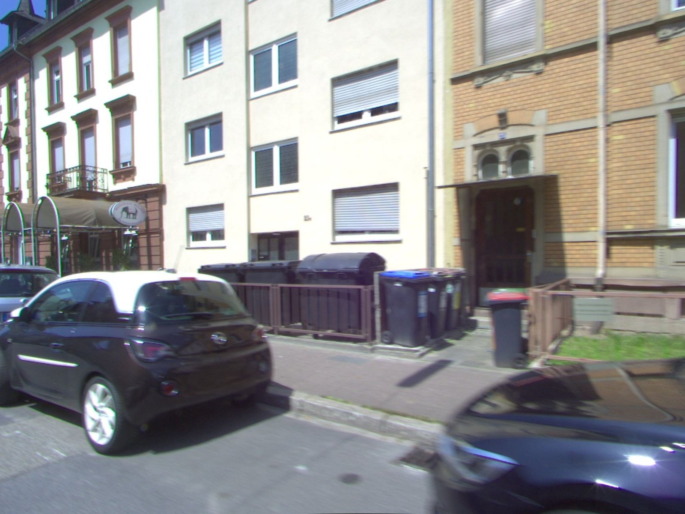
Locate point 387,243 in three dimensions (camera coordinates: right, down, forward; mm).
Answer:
(1058, -308, 9878)

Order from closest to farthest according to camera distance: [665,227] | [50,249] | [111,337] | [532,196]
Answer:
[111,337]
[665,227]
[532,196]
[50,249]

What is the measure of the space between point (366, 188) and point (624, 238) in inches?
218

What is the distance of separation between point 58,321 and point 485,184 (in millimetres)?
6547

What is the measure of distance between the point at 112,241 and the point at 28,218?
2676mm

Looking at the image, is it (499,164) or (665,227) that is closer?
(665,227)

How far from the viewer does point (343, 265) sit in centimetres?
696

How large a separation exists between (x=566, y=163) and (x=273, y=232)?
7.96m

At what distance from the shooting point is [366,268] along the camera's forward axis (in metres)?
6.92

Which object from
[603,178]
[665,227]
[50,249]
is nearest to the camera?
[665,227]

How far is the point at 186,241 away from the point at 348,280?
30.7 feet

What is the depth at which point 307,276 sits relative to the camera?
7.28 m

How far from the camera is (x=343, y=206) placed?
10737 millimetres

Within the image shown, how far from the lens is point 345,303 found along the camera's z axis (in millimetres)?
6816

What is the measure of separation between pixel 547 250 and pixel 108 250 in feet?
52.7

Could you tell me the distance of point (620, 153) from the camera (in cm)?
706

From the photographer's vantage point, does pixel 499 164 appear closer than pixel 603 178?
No

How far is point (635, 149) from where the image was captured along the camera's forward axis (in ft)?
22.8

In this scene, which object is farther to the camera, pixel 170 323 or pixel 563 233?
pixel 563 233

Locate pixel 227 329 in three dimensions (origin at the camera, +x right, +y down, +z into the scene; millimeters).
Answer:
(-1102, 676, 4097)

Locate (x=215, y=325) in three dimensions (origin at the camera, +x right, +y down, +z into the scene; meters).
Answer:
(-1.17, 0.61, 3.93)

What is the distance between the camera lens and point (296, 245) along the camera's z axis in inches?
474

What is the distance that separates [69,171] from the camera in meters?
17.0
